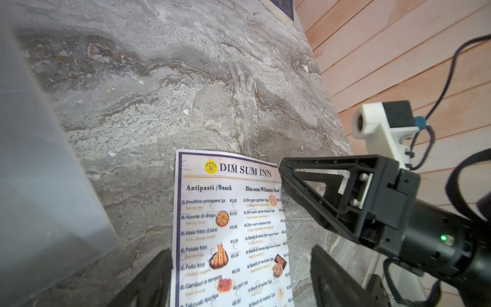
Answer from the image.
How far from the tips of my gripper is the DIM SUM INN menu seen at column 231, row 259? 82 mm
